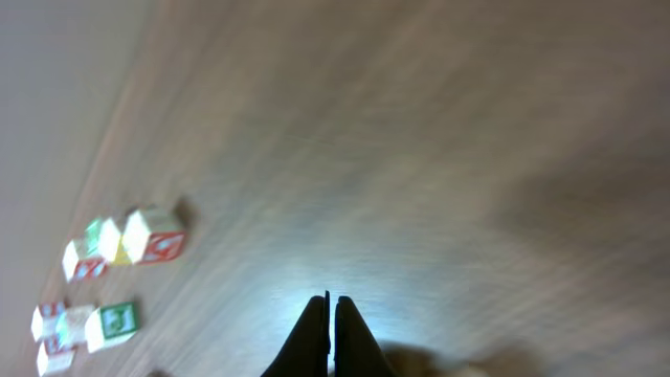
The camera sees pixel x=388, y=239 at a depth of 0.15 metres.
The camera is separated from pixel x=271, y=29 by 0.21 metres.
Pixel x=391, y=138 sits 0.16 metres from the camera.
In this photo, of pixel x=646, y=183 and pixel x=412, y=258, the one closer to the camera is pixel x=646, y=183.
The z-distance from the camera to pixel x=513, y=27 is 0.13 metres.
